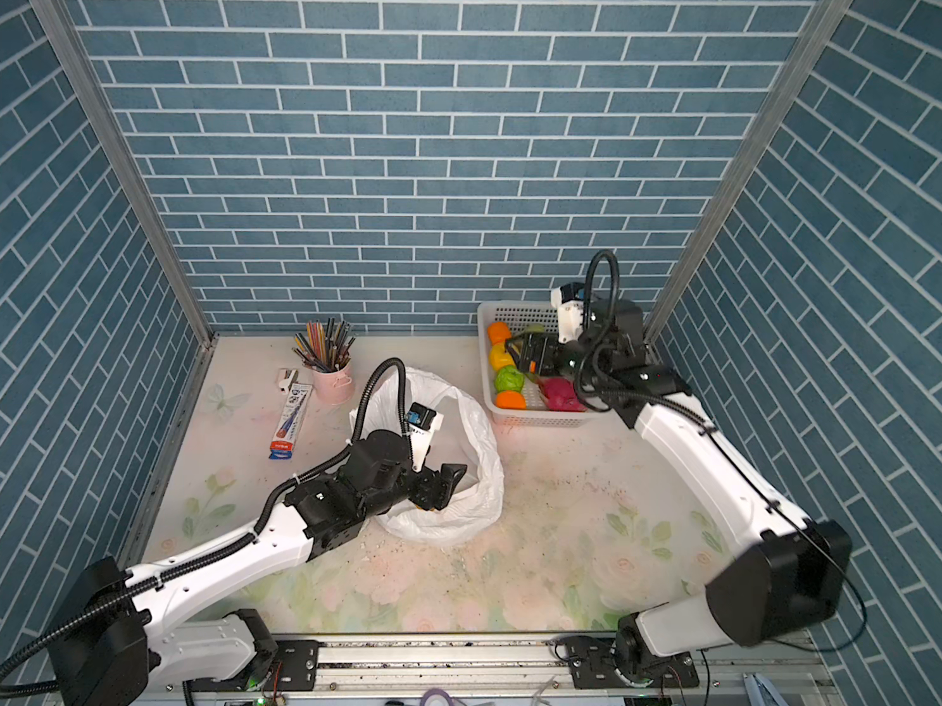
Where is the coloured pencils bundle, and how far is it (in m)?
(316, 344), 1.030 m
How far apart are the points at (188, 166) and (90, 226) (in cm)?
21.9
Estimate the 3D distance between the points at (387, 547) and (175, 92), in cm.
90.5
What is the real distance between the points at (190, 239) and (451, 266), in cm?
59.7
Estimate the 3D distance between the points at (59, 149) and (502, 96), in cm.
74.5
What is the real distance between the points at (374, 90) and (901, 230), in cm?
80.7
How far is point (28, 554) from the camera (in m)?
0.687
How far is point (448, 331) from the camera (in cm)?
128.6
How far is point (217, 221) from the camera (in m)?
1.013
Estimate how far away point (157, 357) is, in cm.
105.1
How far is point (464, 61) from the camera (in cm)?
78.4
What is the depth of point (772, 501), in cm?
44.9
